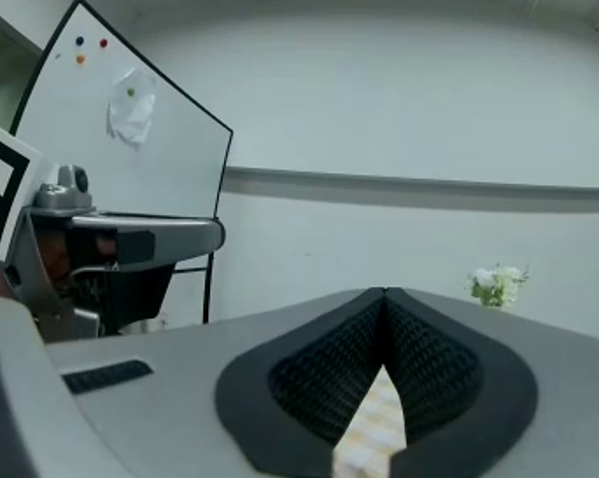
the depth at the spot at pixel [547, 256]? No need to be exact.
about 124 cm
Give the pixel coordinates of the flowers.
[496, 284]
